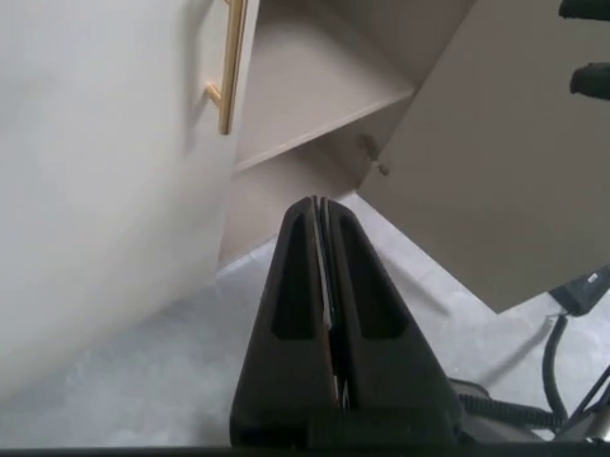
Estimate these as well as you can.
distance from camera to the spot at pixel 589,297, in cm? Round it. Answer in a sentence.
The spot at pixel 589,297 sits 104 centimeters from the camera.

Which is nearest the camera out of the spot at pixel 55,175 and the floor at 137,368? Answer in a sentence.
In the depth comparison of the spot at pixel 55,175 and the floor at 137,368, the closer one is the spot at pixel 55,175.

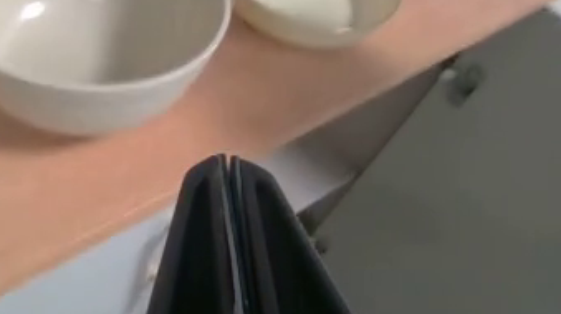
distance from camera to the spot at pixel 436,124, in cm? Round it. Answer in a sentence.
The spot at pixel 436,124 sits 74 centimeters from the camera.

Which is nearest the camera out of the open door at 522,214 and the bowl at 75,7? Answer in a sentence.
In the depth comparison of the open door at 522,214 and the bowl at 75,7, the closer one is the bowl.

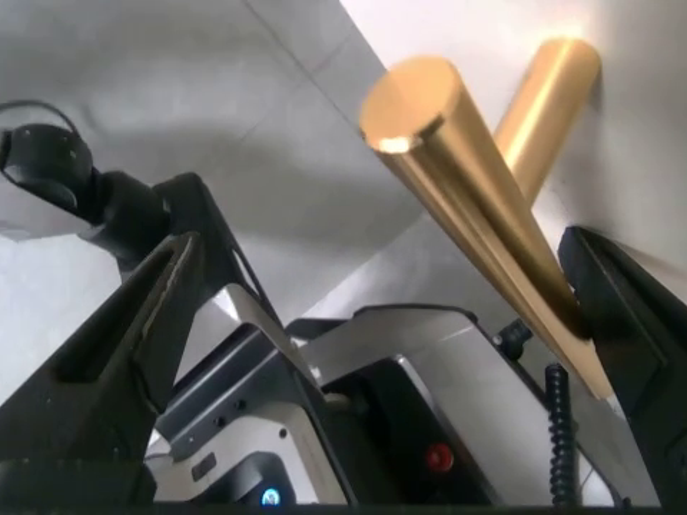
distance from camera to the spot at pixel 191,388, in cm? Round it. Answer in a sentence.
The spot at pixel 191,388 sits 41 centimeters from the camera.

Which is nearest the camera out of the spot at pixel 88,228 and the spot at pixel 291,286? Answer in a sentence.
In the depth comparison of the spot at pixel 88,228 and the spot at pixel 291,286, the closer one is the spot at pixel 88,228.

